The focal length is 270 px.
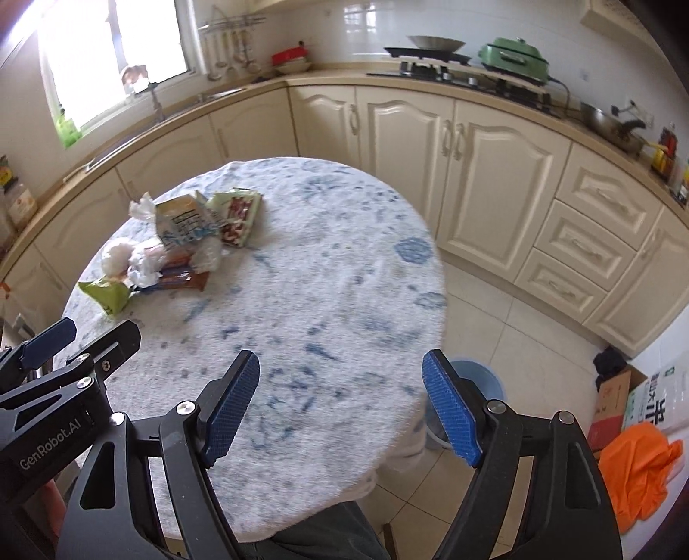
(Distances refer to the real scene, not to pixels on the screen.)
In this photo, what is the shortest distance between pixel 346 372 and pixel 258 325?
3.40 inches

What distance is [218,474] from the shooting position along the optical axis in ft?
0.445

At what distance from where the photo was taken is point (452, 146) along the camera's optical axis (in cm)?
76.8

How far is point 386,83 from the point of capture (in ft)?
2.420

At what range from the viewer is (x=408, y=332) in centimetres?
20.0

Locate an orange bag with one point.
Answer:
(637, 465)

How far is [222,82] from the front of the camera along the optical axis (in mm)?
1157

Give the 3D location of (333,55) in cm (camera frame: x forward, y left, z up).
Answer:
(123.0, 3.2, 144.5)

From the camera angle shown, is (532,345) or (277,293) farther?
(532,345)

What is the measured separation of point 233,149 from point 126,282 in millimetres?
944

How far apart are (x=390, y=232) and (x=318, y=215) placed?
90 mm

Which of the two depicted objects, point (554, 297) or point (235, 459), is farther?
point (554, 297)

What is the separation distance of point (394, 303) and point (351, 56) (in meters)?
1.686

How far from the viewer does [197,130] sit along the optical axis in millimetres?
812

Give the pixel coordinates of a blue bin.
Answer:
[478, 379]

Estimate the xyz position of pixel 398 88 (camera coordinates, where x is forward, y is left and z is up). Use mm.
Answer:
(729, -211, 675)

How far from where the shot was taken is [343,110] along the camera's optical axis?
0.937m

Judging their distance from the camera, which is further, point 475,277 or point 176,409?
point 475,277

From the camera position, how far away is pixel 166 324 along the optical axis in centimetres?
22.7
